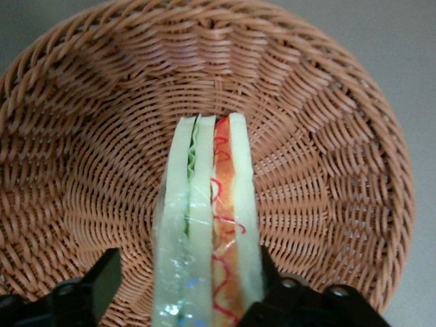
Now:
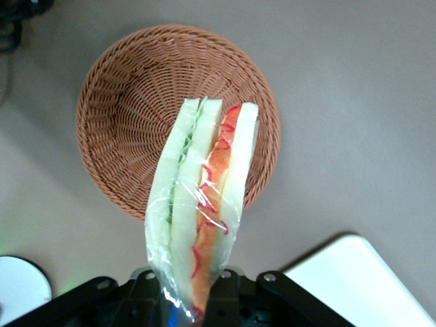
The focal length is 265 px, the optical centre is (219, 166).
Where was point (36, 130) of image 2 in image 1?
out of view
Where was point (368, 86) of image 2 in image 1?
out of view
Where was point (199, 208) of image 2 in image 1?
moved
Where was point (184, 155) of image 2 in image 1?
moved
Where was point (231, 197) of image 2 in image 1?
moved
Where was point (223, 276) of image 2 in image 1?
on the gripper
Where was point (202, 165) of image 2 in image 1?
moved
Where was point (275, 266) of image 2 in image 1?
out of view
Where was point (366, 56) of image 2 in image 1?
out of view
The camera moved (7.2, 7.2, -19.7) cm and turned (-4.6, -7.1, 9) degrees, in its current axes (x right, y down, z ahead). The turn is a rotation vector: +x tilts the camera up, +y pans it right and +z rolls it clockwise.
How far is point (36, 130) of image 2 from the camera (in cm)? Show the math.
Same point in image 1: out of view, so can't triangulate
Depth by eye ≈ 45.0 cm
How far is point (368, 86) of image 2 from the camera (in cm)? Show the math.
Same point in image 1: out of view, so can't triangulate
Depth by eye ≈ 37.9 cm
